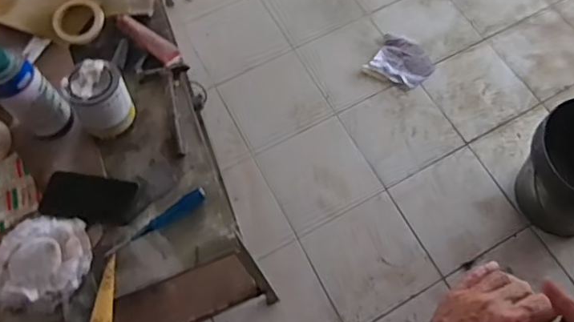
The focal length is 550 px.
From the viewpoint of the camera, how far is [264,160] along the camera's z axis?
1.725 metres

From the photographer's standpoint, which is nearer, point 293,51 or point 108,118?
point 108,118

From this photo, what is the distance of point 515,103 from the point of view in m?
1.734

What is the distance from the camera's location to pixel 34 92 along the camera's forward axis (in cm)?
99.9

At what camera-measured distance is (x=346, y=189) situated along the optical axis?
1.661 metres

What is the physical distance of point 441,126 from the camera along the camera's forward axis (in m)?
1.704

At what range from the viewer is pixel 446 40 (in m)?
1.837

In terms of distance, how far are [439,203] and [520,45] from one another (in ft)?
2.159

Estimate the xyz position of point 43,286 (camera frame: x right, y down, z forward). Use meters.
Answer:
(-0.403, 0.206, 0.978)

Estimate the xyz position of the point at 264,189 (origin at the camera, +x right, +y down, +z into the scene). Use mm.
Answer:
(-64, 83, 1677)

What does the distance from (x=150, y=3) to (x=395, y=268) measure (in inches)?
37.52

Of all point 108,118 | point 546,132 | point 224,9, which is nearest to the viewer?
point 108,118

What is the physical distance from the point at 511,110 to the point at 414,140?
34.8cm

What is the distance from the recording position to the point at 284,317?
5.037 ft

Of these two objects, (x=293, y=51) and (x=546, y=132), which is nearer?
(x=546, y=132)

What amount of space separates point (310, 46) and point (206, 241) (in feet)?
3.395

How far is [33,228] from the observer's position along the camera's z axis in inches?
40.26

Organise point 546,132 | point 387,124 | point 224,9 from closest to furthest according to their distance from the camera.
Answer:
point 546,132 → point 387,124 → point 224,9

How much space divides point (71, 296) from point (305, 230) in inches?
29.68

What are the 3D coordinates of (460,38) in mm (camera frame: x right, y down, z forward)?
(601, -422, 1824)

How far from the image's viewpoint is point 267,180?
66.68 inches

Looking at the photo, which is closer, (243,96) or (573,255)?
(573,255)

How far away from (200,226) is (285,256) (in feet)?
1.981
